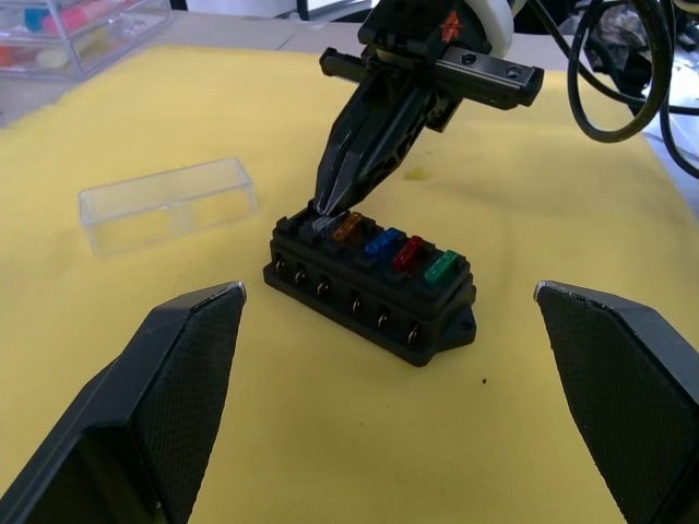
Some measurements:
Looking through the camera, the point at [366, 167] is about 18 cm away.
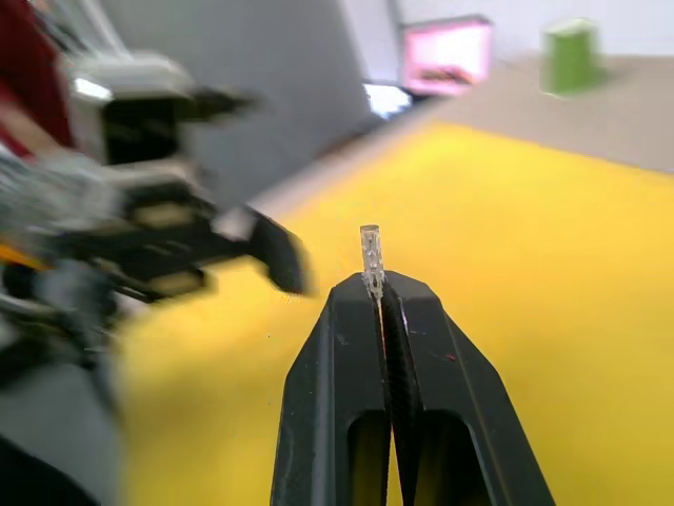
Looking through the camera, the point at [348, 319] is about 7 cm away.
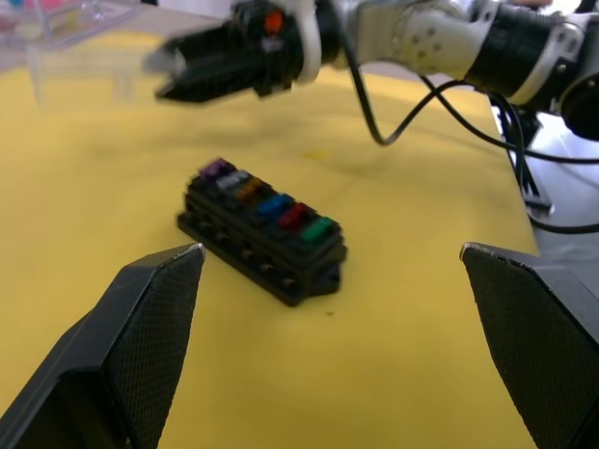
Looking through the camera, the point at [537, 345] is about 7 cm away.
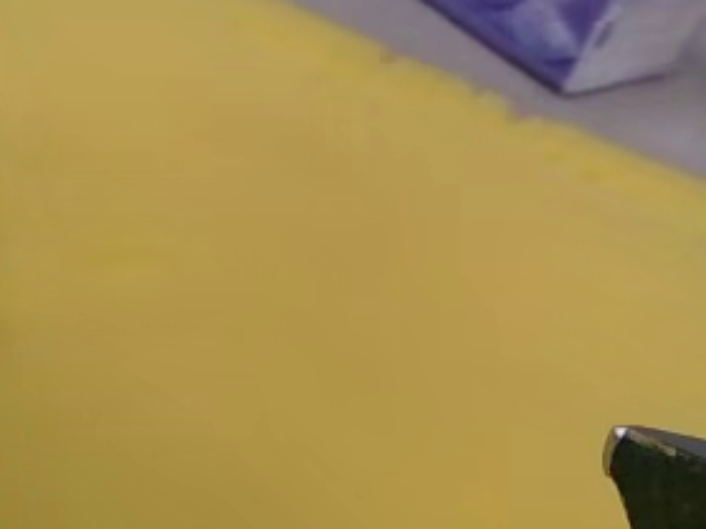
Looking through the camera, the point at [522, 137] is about 38 cm away.
